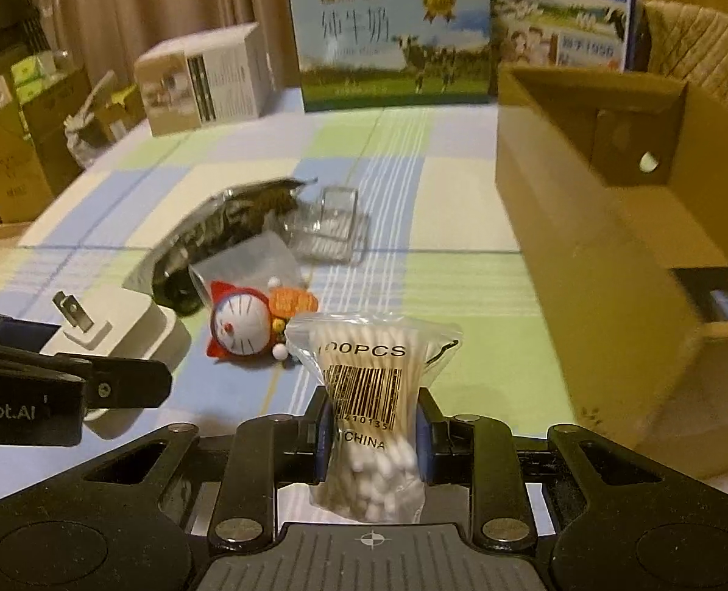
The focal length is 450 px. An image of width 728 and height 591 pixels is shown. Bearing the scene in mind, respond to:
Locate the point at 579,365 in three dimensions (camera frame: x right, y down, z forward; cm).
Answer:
(11.9, 3.9, 23.2)

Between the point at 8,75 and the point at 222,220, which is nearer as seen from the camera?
the point at 222,220

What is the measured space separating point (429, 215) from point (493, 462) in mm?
353

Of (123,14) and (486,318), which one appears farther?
(123,14)

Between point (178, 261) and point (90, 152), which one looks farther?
point (90, 152)

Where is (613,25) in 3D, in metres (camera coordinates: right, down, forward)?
(0.326, -0.353, 0.458)

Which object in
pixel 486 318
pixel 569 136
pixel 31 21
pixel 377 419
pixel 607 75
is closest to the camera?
pixel 377 419

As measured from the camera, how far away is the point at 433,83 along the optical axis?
594 millimetres

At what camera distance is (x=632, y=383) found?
164 mm

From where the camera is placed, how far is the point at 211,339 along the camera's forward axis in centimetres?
31.8

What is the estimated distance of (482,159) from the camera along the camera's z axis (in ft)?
1.60

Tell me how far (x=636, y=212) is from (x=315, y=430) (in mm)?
418

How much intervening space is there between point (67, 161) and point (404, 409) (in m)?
1.35

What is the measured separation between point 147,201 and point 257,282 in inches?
10.33

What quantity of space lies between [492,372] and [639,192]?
0.971 feet

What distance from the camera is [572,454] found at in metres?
0.08

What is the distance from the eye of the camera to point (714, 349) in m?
0.12

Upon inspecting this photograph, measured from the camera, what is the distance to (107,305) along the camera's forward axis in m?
0.18

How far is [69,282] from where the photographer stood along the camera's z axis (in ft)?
1.28

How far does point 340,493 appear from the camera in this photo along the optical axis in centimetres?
11.9

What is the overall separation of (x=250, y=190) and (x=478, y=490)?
0.34m

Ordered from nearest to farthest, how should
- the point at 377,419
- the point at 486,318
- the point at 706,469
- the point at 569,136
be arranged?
the point at 377,419 → the point at 706,469 → the point at 486,318 → the point at 569,136

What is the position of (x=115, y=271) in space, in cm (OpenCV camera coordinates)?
(-23.9, -2.2, 39.5)
